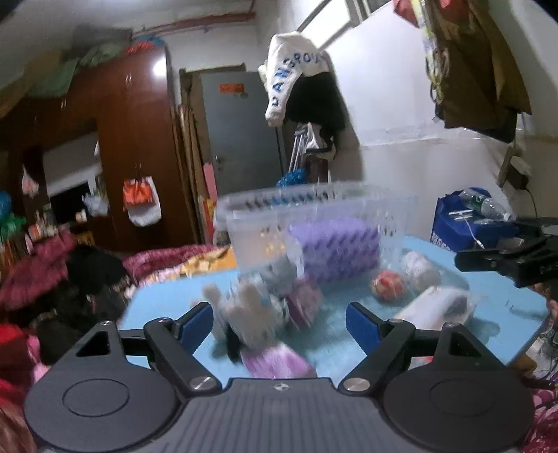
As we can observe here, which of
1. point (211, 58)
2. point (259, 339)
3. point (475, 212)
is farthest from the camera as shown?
point (211, 58)

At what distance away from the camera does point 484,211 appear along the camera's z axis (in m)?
0.610

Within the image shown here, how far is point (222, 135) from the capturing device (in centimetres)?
252.7

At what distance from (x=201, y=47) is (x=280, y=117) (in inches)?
87.07

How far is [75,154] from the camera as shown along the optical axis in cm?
220.6

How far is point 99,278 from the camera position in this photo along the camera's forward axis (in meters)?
1.021

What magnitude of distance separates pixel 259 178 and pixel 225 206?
96.49 inches

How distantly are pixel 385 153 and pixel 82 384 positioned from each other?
131.6 cm

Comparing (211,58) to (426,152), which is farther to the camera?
(211,58)

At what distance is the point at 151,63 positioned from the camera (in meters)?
1.820

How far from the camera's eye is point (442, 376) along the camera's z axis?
0.183 ft

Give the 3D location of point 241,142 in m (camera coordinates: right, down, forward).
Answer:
(-0.410, -1.124, 2.613)

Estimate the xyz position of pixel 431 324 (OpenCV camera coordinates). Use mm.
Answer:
(146, 73, 212)

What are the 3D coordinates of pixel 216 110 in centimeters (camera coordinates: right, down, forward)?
(-66.6, -144.8, 242.5)

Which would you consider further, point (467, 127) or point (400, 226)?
point (467, 127)

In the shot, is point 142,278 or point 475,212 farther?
point 142,278

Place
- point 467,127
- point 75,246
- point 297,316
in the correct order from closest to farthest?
point 297,316
point 467,127
point 75,246

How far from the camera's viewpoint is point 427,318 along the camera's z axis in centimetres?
22.1

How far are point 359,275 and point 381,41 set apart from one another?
1.164m

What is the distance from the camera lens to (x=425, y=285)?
0.970ft

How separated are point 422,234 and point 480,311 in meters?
0.859

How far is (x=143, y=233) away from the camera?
2.291 m

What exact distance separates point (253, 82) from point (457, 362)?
3.037 meters
